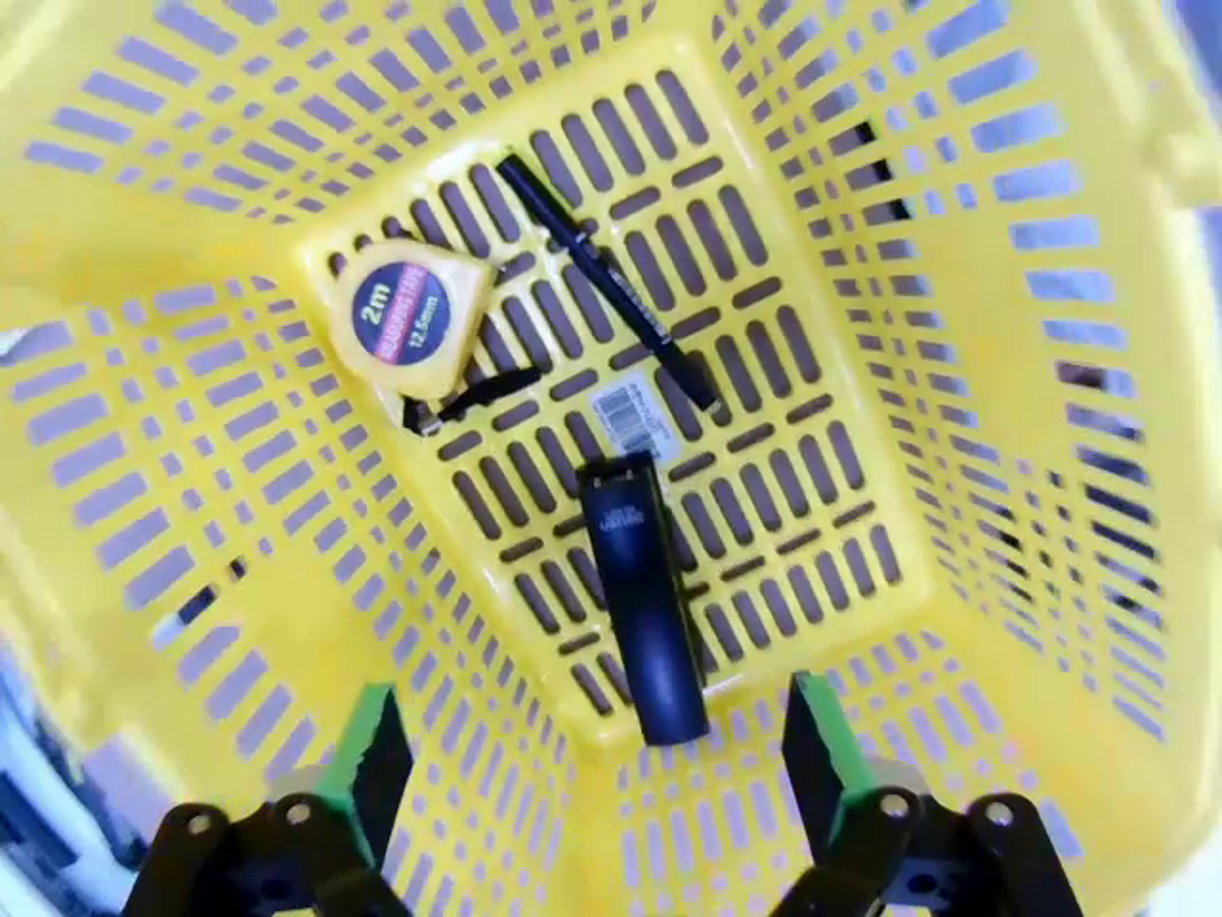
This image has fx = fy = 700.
Prompt: In an upside-down mirrored copy of this picture, flipped only top to bottom, which half holds the part of the yellow basket seen at column 909, row 218: right or left?
Response: right

Prompt: Pulling the yellow basket seen at column 909, row 218 toward the side edge of the photo it's farthest from: left or right?
Response: left

